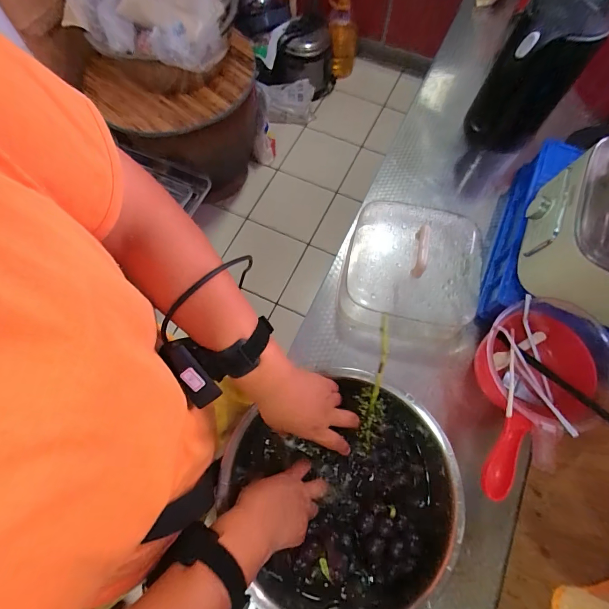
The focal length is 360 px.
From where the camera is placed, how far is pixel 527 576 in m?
0.444

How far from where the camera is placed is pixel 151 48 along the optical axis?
3.280 ft

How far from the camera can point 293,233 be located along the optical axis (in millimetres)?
1699

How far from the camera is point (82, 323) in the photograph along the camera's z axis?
0.195m

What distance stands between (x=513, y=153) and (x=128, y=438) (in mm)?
821

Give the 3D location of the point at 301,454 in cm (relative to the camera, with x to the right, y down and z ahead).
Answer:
(-0.4, 20.7, 49.0)

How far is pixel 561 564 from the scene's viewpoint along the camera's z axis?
1.368 ft

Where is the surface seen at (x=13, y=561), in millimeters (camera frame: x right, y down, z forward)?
(-138, 122, 168)

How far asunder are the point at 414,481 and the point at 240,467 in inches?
9.19

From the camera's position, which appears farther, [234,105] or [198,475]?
[234,105]

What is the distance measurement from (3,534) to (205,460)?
0.788 ft

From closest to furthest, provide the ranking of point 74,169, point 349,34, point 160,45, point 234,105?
point 74,169, point 160,45, point 234,105, point 349,34

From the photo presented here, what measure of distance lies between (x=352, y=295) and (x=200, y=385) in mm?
284

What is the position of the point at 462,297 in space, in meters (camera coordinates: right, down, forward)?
(0.238, -0.011, 0.535)

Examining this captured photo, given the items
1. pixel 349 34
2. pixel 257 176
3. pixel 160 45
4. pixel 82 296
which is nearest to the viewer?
pixel 82 296

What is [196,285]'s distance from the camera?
0.320 m

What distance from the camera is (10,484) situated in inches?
6.58

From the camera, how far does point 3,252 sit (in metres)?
0.166

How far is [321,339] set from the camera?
0.585m

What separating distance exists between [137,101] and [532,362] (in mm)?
1322

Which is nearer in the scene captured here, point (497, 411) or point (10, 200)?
point (10, 200)

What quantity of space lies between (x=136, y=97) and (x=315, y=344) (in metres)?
1.095

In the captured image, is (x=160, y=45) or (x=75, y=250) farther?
(x=160, y=45)
